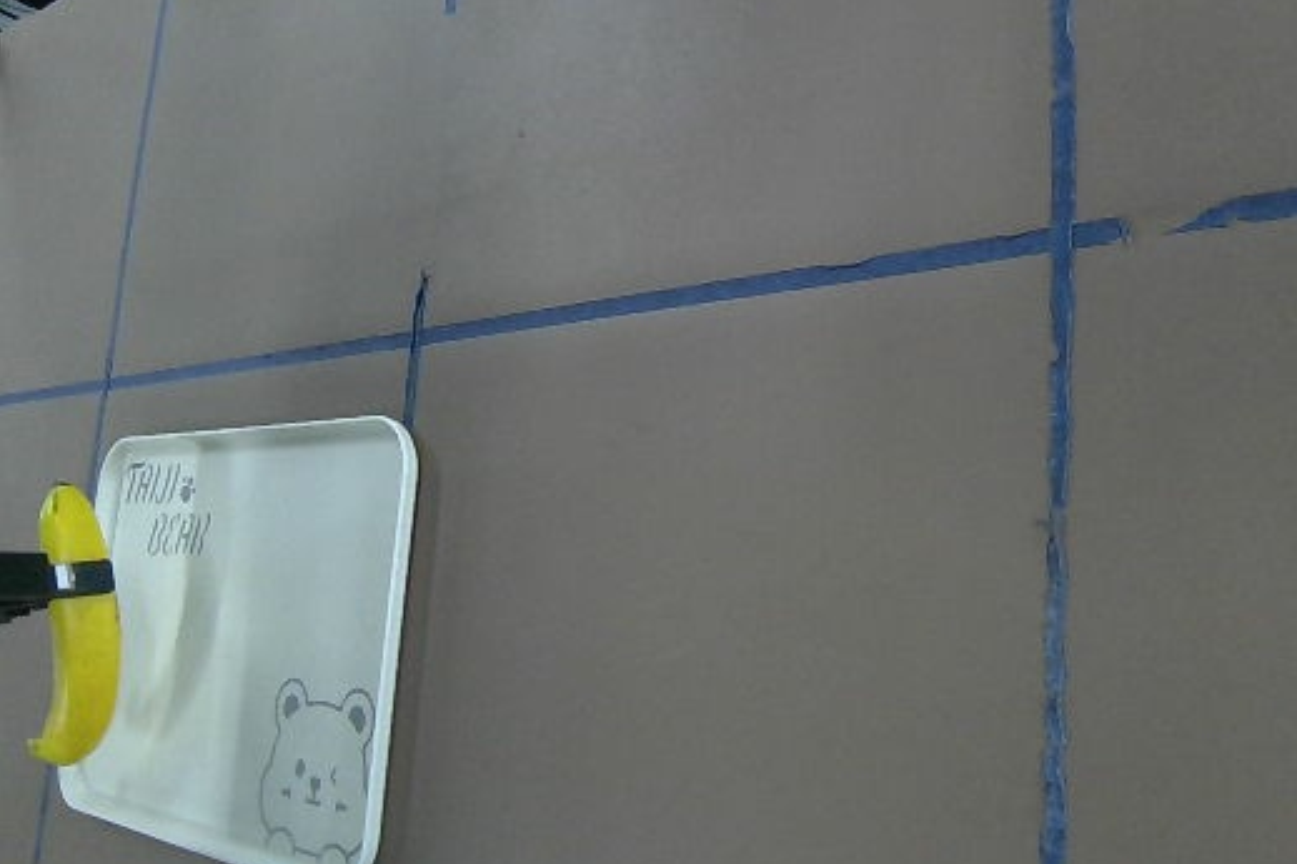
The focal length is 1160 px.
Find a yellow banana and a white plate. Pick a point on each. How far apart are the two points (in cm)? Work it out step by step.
Yellow banana: pixel (86, 629), depth: about 70.9 cm
White plate: pixel (259, 542), depth: about 74.6 cm
Gap in the image plane: about 10.3 cm
Depth gap = 74.6 - 70.9 = 3.7 cm
Distance = sqrt(gap in the image plane^2 + depth gap^2) = sqrt(10.3^2 + 3.7^2) = 10.9 cm
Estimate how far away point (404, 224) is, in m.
0.711
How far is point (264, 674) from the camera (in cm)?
71.9
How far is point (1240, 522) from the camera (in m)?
0.386
